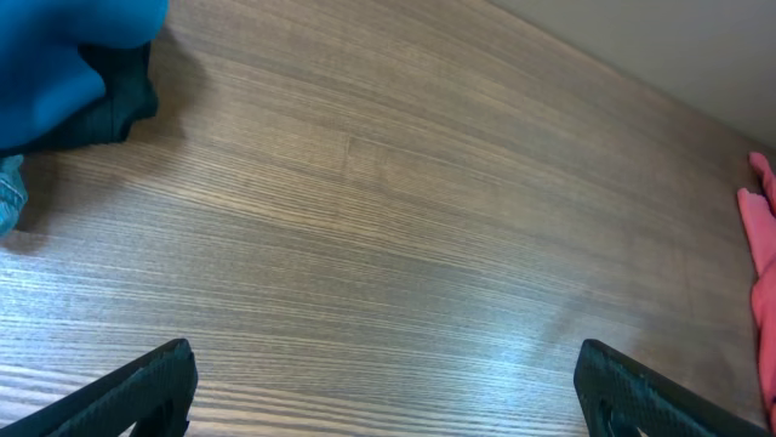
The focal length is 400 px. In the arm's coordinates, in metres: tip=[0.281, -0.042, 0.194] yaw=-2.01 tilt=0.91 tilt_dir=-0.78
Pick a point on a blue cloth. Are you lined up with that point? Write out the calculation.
Blue cloth: pixel (50, 83)
Spot straight below the gripper: (265, 369)
Gap right in the image ≈ -0.142 m
Gap up in the image ≈ 0.142 m
Image right, in the arm's axes = (cos(yaw), sin(yaw)) = (cos(-2.01), sin(-2.01)) = (-0.425, -0.905)
Image up, in the arm's axes = (-sin(yaw), cos(yaw)) = (0.905, -0.425)
Move = gap right × image right + gap up × image up = -0.142 × (-0.425, -0.905) + 0.142 × (0.905, -0.425) = (0.189, 0.068) m
Target = tip + move = (0.281, -0.042) + (0.189, 0.068) = (0.470, 0.026) m
Distance to move = √(0.189² + 0.068²) = 0.201 m
Lined up (within 0.02 m)? 0.201 ≥ 0.02, so no
